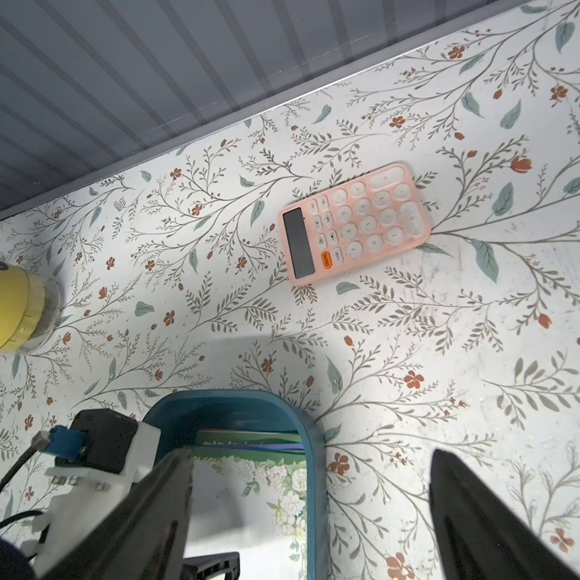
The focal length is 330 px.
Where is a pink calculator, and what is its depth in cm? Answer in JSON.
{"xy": [365, 220], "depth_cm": 31.6}
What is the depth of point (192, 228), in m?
0.412
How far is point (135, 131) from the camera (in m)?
0.497
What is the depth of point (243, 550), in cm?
27.1
